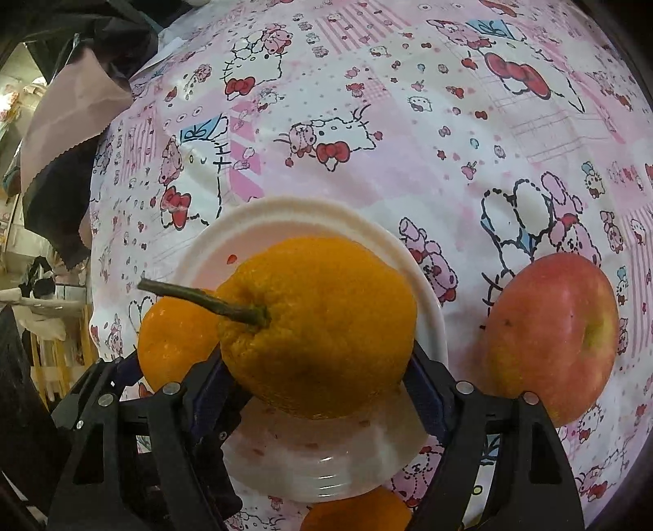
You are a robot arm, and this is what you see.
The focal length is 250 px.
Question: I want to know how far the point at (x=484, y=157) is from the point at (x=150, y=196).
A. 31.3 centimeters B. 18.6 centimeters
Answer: A

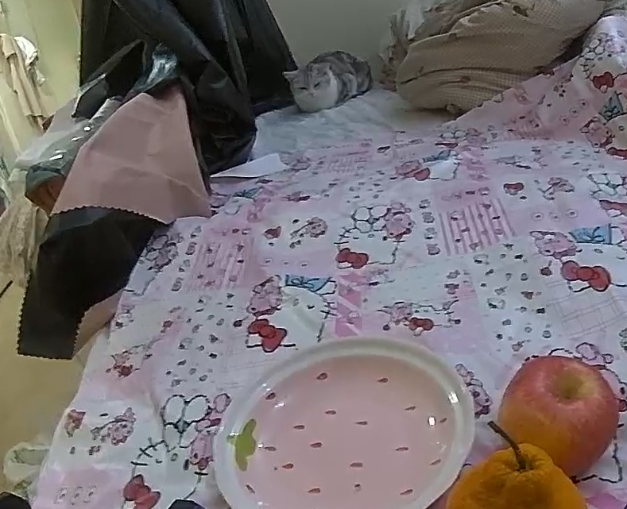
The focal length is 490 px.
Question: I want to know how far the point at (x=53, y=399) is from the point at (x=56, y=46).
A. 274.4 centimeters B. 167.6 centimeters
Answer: A

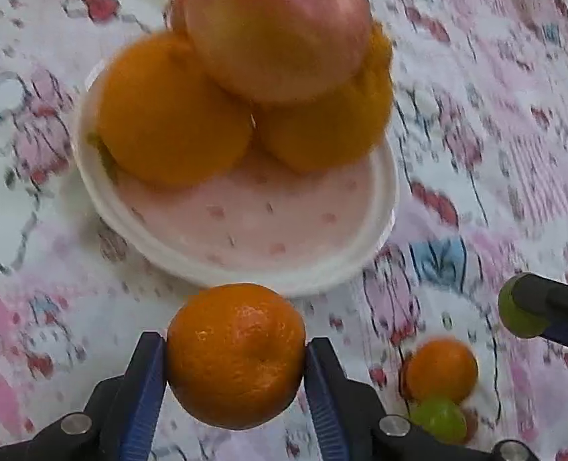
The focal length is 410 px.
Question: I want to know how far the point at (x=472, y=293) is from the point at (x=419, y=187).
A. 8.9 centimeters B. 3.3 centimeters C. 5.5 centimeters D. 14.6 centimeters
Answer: A

